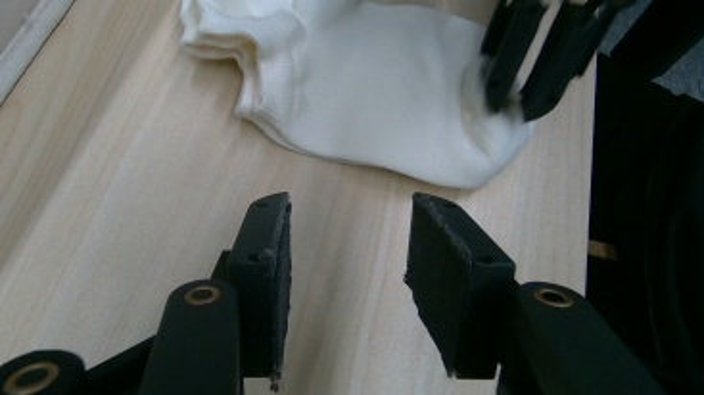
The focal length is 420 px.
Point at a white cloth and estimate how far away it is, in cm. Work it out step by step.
Pixel: (363, 89)
Edge pixels: (185, 28), (516, 105)
Size in pixels = sqrt((516 - 185)**2 + (105 - 28)**2) = 340 px
Physical size ~ 14.2 cm
Distance from the camera = focal length * physical size / size in pixels = 420 * 14.2 / 340 = 17.5 cm
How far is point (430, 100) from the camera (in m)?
0.18
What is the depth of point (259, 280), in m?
0.07
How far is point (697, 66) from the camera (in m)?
0.99
